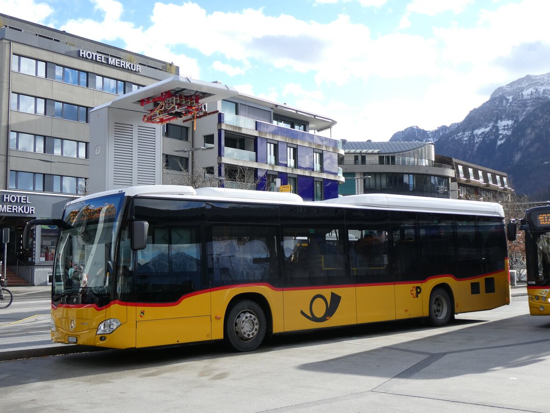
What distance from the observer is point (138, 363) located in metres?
10.4

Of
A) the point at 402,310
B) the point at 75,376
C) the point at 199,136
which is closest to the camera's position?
the point at 75,376

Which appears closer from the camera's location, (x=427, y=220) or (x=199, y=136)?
(x=427, y=220)

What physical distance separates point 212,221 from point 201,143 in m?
39.5

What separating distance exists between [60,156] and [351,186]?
140 ft

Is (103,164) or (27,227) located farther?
(103,164)

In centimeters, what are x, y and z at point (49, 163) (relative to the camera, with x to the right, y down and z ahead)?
(-1649, -314, 4445)

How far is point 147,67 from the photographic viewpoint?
2056 inches

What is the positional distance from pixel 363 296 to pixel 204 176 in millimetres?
27044

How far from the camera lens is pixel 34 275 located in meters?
40.6

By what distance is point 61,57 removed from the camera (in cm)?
4576

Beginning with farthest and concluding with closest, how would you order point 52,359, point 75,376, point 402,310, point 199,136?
point 199,136, point 402,310, point 52,359, point 75,376

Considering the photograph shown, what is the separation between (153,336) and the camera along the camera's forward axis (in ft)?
32.3

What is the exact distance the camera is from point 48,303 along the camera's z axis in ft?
85.8

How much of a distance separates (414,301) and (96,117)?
8.89 m

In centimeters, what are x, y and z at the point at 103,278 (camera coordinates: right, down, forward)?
(-272, 114, 969)

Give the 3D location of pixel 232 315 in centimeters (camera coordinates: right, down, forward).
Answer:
(-76, 196, 1096)

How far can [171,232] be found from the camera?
34.0 ft

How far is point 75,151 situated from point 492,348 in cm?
4054

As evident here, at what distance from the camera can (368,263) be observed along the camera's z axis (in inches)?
531

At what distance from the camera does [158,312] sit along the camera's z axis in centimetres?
995

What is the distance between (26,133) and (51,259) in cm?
935

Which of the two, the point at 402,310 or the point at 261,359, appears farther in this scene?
the point at 402,310
